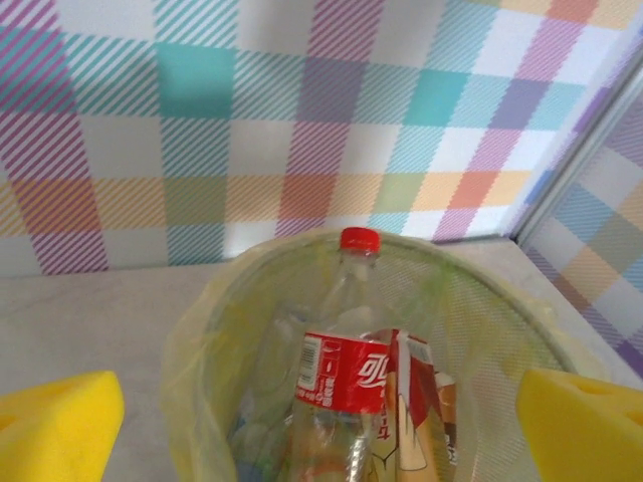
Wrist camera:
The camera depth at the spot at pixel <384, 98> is 568 millimetres.
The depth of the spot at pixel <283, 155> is 576 millimetres.
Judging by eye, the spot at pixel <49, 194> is 499 millimetres from the camera.
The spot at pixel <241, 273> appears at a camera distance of 280 millimetres.
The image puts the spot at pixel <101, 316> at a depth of 545 millimetres.
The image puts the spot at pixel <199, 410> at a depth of 195 millimetres.
